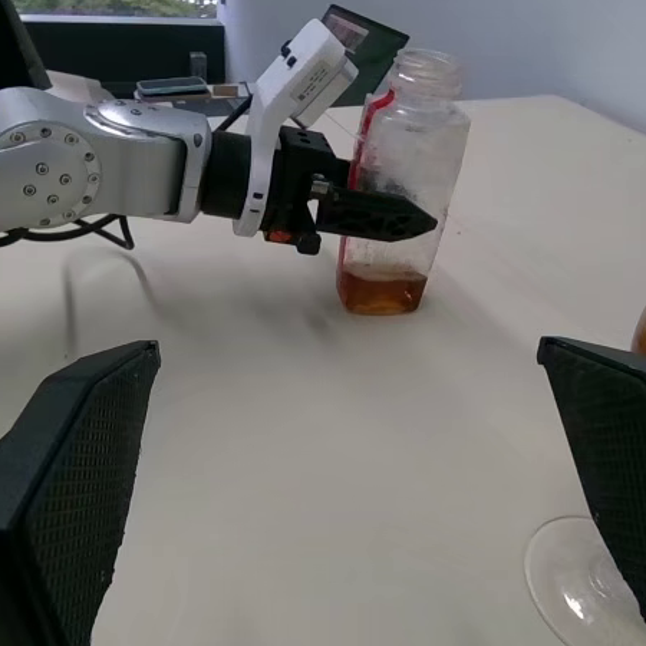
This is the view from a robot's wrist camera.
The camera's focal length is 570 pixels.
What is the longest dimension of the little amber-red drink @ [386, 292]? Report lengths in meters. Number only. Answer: 0.055
